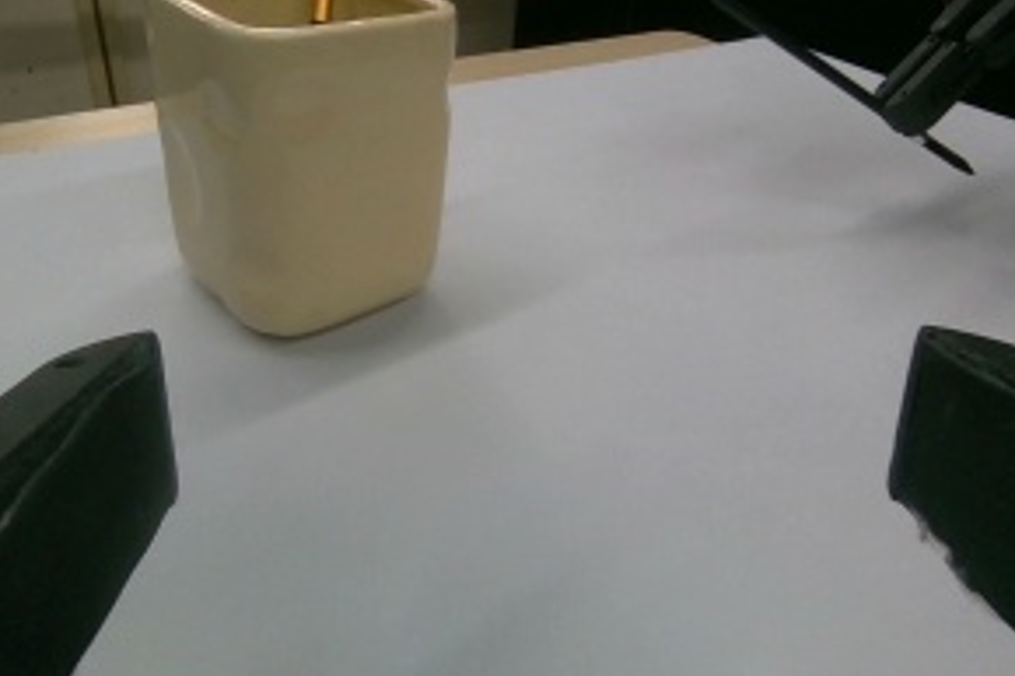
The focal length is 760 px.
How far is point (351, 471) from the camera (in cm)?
22.7
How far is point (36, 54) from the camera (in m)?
1.314
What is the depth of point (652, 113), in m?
0.494
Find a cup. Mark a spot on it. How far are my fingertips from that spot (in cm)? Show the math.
Where the fingertips would meet: pixel (521, 357), depth ~ 11.4 cm
Cup: pixel (302, 106), depth ~ 22.0 cm
Ahead = object depth - fingertip depth = 22.0 - 11.4 = 10.6 cm
Right of the fingertips ~ -5.4 cm
Down from the fingertips ~ -6.6 cm
Straight-line distance = sqrt(ahead**2 + right**2 + down**2) = sqrt(10.6**2 + (-5.4)**2 + (-6.6)**2) = 13.6 cm
